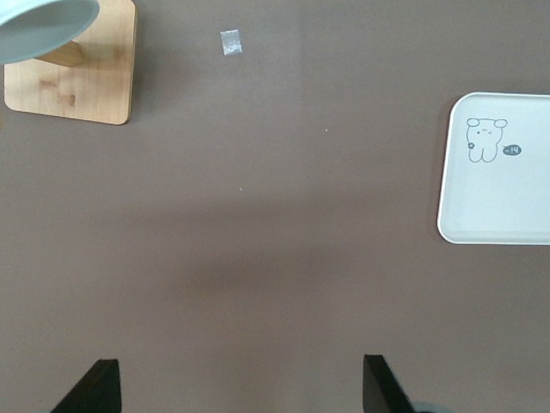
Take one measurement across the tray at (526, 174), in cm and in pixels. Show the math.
Real size ≈ 22.1 cm
Opposite edges: (522, 244), (525, 95)
Size in the image = sqrt((525 - 522)^2 + (244 - 95)^2) = 149 px
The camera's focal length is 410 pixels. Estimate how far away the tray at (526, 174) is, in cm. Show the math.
Distance from the camera = focal length * real size / size in the image = 410 * 22.1 / 149 = 60.8 cm
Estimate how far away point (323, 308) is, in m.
0.64
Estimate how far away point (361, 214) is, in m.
0.61
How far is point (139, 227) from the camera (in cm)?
59.3
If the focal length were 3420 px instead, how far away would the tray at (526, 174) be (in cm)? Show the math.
Distance from the camera = focal length * real size / size in the image = 3420 * 22.1 / 149 = 507.3 cm
